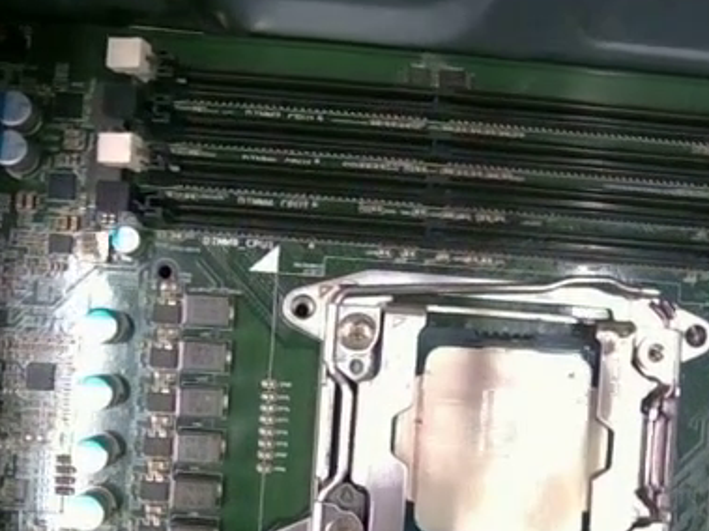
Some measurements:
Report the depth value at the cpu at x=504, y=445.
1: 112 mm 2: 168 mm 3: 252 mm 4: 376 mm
2
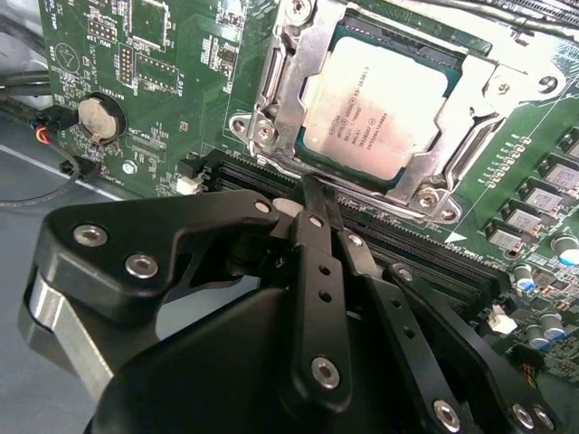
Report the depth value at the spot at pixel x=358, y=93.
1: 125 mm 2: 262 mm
1
